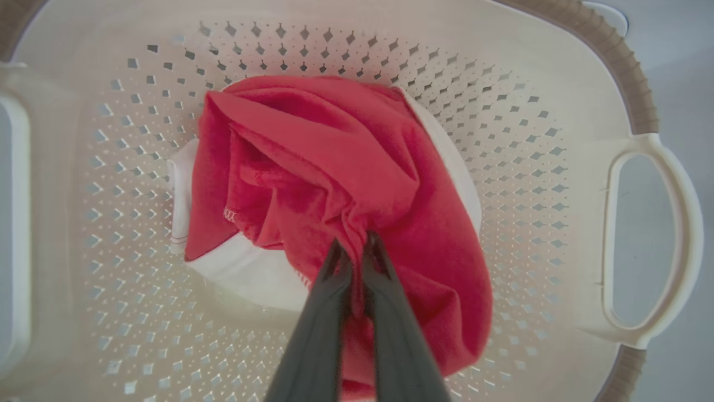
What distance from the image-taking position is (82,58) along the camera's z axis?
144mm

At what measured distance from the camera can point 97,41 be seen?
14.0 cm

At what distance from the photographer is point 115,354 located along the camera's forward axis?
159 mm

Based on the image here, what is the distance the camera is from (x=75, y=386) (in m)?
0.137
